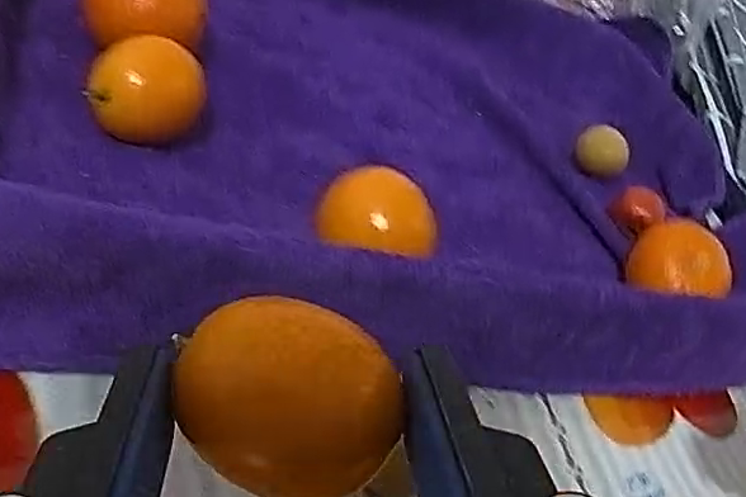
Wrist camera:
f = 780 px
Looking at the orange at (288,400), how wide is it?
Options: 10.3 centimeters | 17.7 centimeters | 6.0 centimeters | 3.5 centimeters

3.5 centimeters

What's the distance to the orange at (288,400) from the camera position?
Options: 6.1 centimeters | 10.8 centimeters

10.8 centimeters

